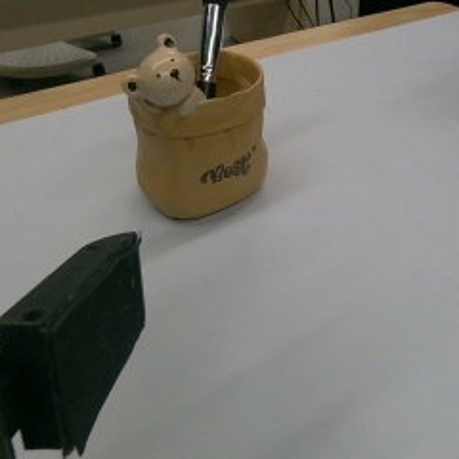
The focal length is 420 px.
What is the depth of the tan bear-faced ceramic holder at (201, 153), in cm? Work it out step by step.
Actual span ≈ 7.2 cm
Edge pixels: (138, 143), (261, 127)
Span in pixels = sqrt((261 - 138)^2 + (143 - 127)^2) = 124 px
Depth = focal length * actual span / span in pixels = 420 * 7.2 / 124 = 24.4 cm
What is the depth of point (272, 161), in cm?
30.8
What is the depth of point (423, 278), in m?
0.23
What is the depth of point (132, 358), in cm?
19.5
